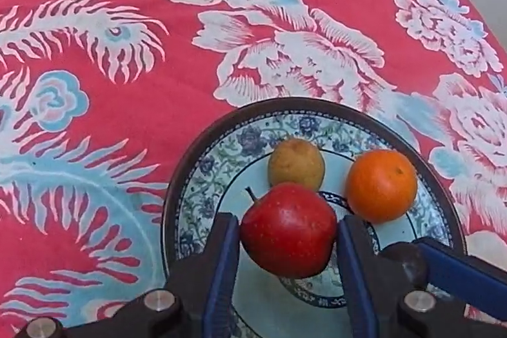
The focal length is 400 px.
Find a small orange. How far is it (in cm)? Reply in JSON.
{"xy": [381, 185], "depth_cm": 17.0}
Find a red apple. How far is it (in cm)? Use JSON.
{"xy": [288, 229], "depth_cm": 11.3}
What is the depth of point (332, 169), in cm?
19.9
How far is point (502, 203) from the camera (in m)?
0.236
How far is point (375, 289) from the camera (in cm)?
8.3
